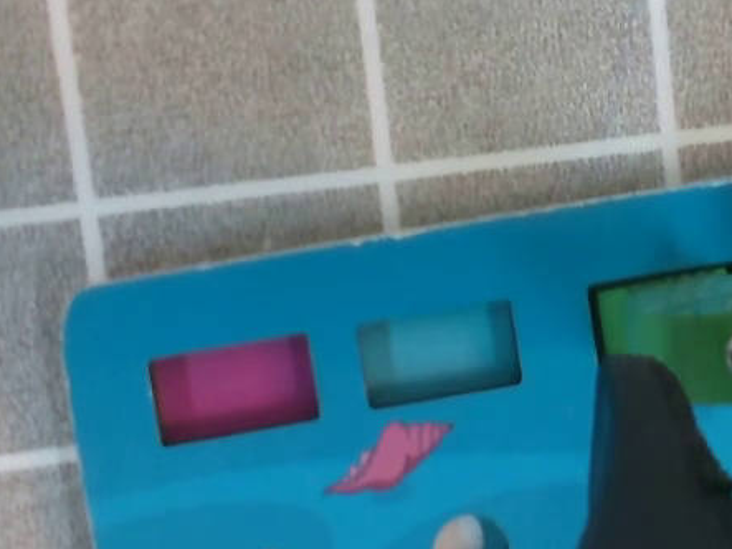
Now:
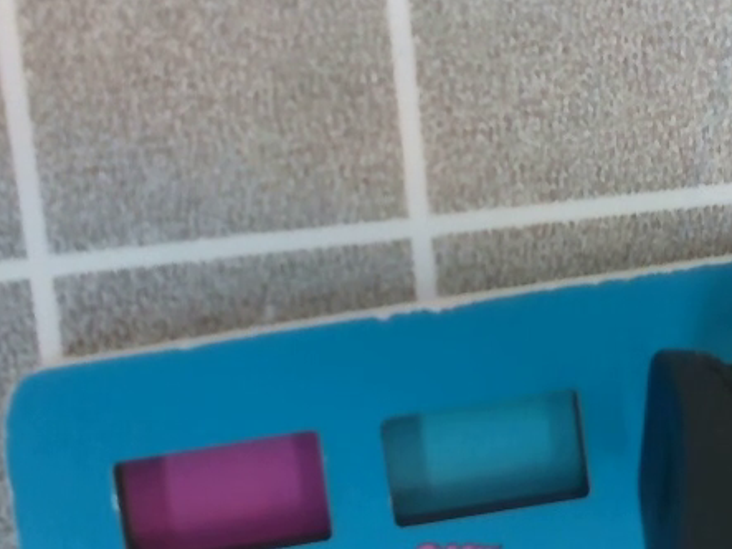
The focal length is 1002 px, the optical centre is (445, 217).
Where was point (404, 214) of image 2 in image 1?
[372, 163]
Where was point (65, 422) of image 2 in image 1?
[109, 326]
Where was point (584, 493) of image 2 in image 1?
[517, 381]
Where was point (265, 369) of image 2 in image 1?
[264, 284]
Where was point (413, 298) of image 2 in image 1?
[381, 230]
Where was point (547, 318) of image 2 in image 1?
[486, 242]
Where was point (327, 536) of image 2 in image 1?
[316, 416]
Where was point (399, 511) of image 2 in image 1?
[371, 397]
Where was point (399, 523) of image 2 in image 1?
[372, 406]
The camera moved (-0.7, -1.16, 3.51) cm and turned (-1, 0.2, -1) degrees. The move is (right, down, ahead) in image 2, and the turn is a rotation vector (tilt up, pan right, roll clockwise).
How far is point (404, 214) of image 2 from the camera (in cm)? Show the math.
Same point in image 1: (372, 163)
Lens distortion: small
Corrected for the turn = (372, 163) rotated by (1, -0.2, 1) degrees = (370, 144)
Disparity in y = 144 - 214 = -70 px
Pixels from centre = 144 - 217 = -73 px
Depth = (focal length * move down - pixels from centre * move ahead) / disparity = (1002 * (-1.16) - (-73) * 3.51) / (-70) = (-1162.32 - (-256.23)) / (-70) = -906.09 / (-70) = 12.9 cm
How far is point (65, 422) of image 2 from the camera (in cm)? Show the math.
Same point in image 1: (109, 326)
Lens distortion: small
Corrected for the turn = (109, 326) rotated by (1, -0.2, 1) degrees = (104, 303)
Disparity in y = 303 - 422 = -119 px
Pixels from centre = 303 - 217 = 86 px
Depth = (focal length * move down - pixels from centre * move ahead) / disparity = (1002 * (-1.16) - 86 * 3.51) / (-119) = (-1162.32 - 301.86) / (-119) = -1464.18 / (-119) = 12.3 cm
